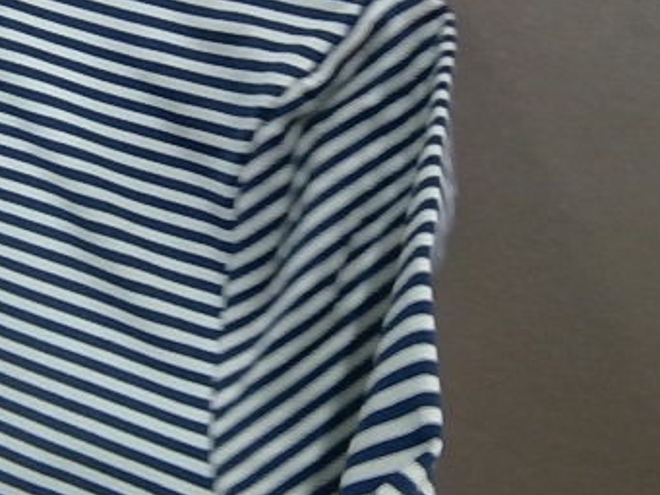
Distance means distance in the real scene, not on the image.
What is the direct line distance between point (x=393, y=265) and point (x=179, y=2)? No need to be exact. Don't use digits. four inches
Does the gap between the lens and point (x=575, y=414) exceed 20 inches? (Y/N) N
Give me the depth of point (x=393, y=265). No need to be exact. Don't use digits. nine inches
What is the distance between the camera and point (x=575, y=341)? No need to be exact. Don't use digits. nine inches
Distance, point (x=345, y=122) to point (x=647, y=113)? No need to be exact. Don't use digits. three inches
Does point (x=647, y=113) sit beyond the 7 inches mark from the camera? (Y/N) Y
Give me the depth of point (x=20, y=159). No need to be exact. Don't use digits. ten inches
